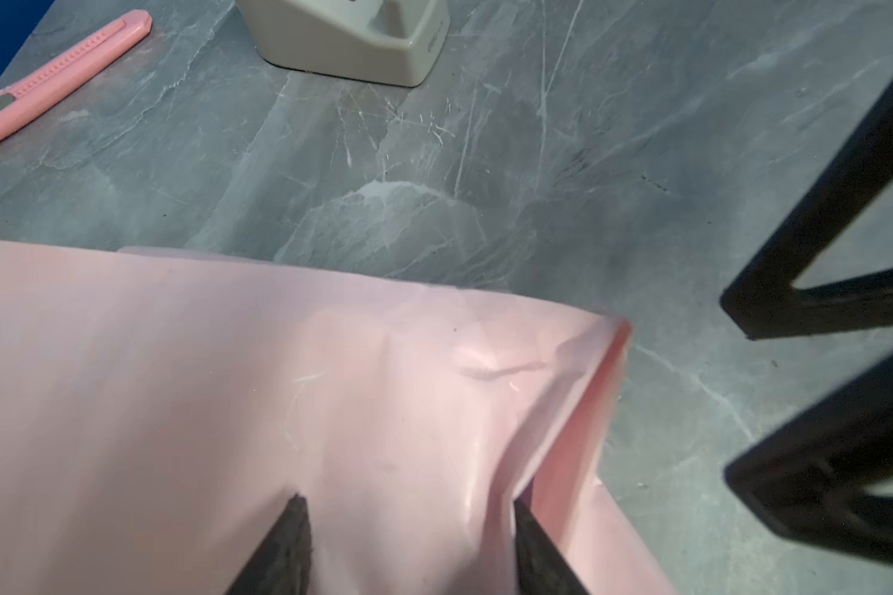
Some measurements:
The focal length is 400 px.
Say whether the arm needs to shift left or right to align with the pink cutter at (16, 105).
Left for the pink cutter at (16, 105).
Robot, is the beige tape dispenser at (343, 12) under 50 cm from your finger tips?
yep
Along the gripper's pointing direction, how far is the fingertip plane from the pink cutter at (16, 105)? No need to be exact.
Looks like 24 cm.
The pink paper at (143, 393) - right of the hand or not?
nope
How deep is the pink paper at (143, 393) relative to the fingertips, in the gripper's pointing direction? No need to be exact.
3 cm more.
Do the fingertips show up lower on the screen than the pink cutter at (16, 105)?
Yep.
